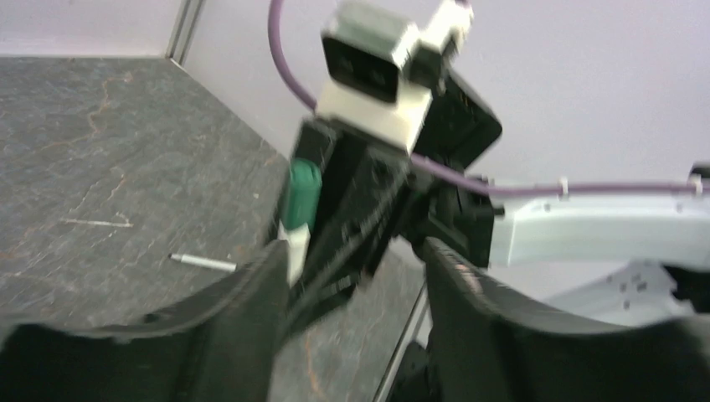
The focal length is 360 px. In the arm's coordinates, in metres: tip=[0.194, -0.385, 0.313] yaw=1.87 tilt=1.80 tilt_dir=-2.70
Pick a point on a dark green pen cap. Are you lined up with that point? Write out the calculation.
Dark green pen cap: pixel (301, 194)
Going straight down, the gripper lands at: (304, 310)
Offset right in the picture ≈ -0.030 m
Offset up in the picture ≈ 0.006 m
Picture right, in the arm's axes = (cos(yaw), sin(yaw)) = (cos(1.87), sin(1.87)) = (-0.295, 0.956)
Picture up, in the arm's axes = (-sin(yaw), cos(yaw)) = (-0.956, -0.295)
Move = offset right × picture right + offset up × picture up = -0.030 × (-0.295, 0.956) + 0.006 × (-0.956, -0.295) = (0.003, -0.030) m
New position = tip + move = (0.194, -0.385) + (0.003, -0.030) = (0.197, -0.415) m
Distance to move = √(0.003² + (-0.030)²) = 0.030 m
Lined up (within 0.02 m)? 0.030 ≥ 0.02, so no
